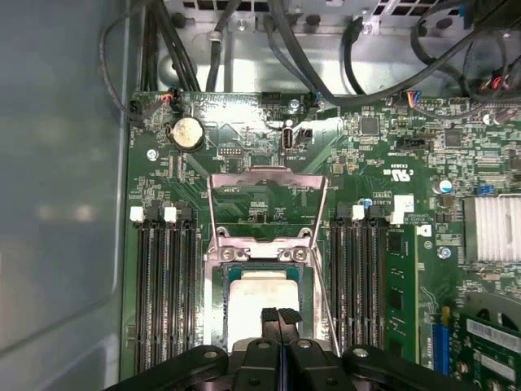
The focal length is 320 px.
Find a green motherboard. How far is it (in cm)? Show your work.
Pixel: (396, 265)
Endpoints: (125, 235), (464, 235)
Size in pixels = 464 - 125 = 339 px
Actual size ≈ 22.5 cm
Depth = focal length · actual size / size in pixels = 320 · 22.5 / 339 = 21.2 cm
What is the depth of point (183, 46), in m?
0.24
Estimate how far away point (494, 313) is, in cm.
16.8
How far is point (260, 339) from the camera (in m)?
0.12
